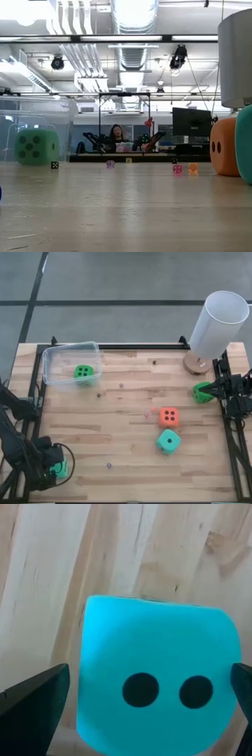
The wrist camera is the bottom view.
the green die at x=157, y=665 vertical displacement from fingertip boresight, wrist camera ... up by 8 mm
